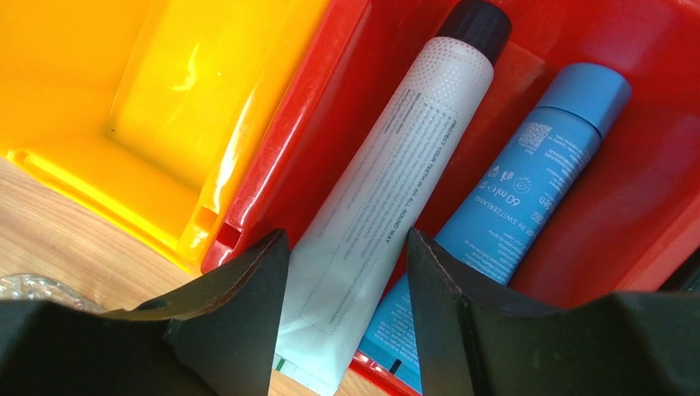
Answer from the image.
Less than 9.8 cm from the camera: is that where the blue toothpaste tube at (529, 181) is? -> Nope
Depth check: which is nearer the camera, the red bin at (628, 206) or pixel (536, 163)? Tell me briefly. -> Going with the red bin at (628, 206).
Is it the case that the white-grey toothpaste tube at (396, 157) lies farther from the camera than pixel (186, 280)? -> Nope
